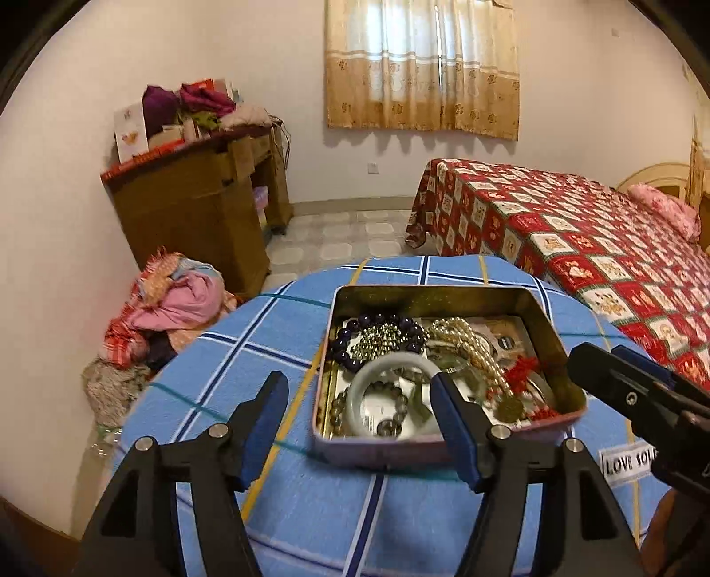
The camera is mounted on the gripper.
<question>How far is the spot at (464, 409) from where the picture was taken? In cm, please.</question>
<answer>8.8 cm.</answer>
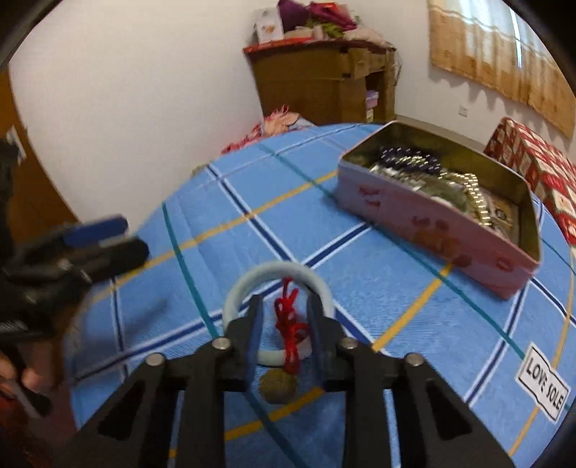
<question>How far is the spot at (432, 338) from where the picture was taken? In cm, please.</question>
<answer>11.0 cm.</answer>
